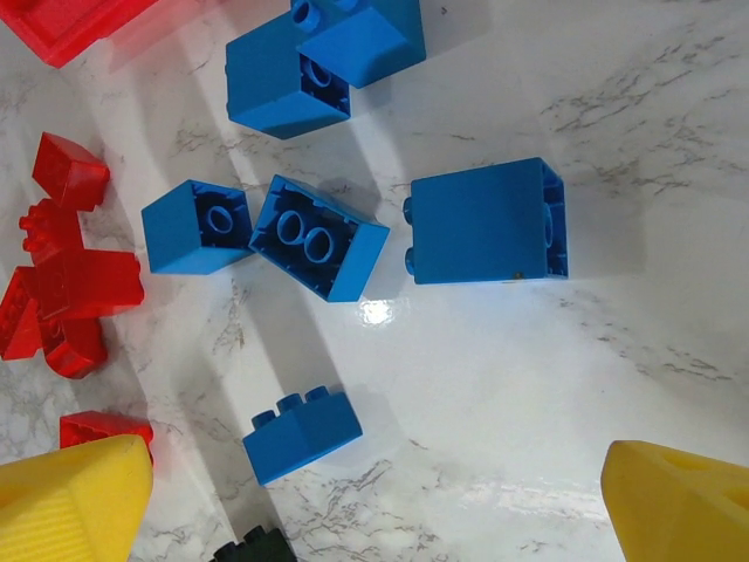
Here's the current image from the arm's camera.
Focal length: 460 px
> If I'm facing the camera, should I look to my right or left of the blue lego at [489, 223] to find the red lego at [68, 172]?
Right
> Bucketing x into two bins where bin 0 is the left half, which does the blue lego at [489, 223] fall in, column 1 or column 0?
Column 1
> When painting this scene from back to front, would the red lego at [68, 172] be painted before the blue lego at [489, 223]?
Yes
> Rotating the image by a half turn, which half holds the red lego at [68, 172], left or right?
Right
